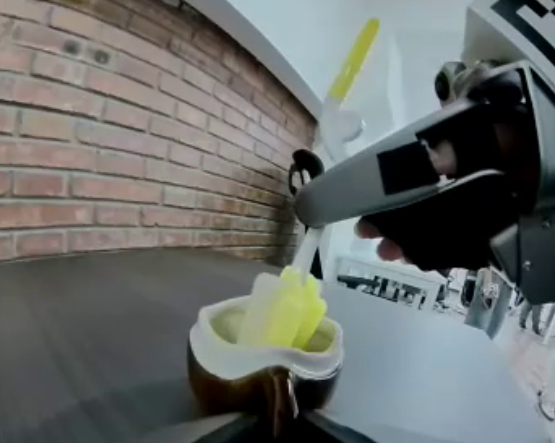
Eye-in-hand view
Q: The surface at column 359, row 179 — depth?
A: 0.115 meters
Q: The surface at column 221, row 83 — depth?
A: 0.780 meters
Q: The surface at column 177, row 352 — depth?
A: 0.187 meters
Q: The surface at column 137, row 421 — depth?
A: 0.103 meters
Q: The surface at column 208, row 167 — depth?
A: 0.787 meters
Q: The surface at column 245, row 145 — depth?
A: 0.927 meters
